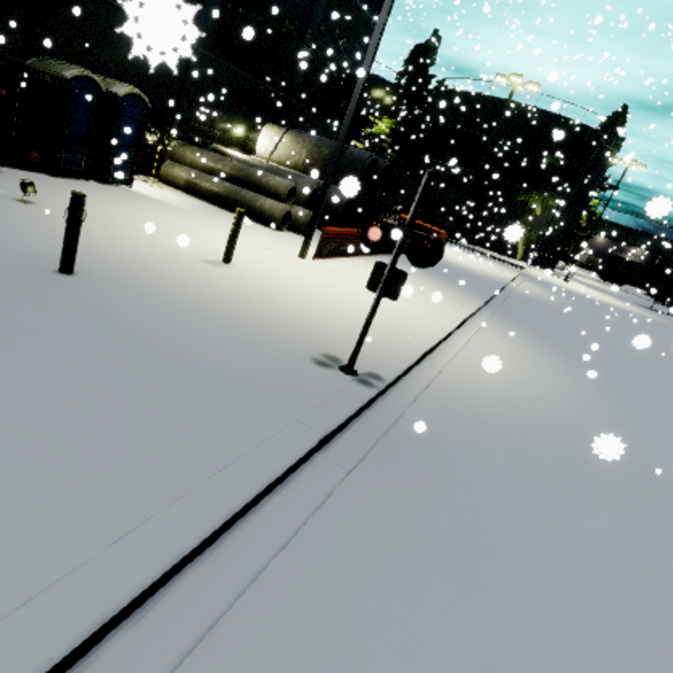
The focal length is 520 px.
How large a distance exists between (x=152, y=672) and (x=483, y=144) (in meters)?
52.1

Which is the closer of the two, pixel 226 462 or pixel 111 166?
pixel 226 462

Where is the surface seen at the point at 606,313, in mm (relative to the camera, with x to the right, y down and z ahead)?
(15843, -1272, 33644)

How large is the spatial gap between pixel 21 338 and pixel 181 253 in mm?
5829

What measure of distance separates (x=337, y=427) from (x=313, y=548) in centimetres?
185

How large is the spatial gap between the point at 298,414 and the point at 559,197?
2003 inches

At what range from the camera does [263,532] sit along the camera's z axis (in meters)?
4.00

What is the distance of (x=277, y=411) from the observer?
18.3 ft

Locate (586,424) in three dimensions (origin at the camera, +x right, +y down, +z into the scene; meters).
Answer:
(4.61, 1.69, 10.37)

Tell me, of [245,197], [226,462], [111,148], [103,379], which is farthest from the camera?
[245,197]

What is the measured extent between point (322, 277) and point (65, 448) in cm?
994

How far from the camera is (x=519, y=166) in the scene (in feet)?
161

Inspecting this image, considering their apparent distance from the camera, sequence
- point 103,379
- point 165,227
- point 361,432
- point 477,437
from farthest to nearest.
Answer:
point 165,227 > point 477,437 > point 361,432 > point 103,379

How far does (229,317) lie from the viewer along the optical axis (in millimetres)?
7862

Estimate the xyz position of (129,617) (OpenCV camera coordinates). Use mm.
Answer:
(-1236, 1679, 2846)

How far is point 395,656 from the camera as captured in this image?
3503 millimetres

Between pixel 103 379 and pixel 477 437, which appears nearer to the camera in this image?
pixel 103 379

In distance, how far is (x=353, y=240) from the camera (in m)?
17.3

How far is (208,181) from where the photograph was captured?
1953cm

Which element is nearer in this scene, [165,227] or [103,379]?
[103,379]

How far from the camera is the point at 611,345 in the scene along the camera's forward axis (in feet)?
70.3

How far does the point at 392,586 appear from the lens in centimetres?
411

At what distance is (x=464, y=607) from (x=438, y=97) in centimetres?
5552
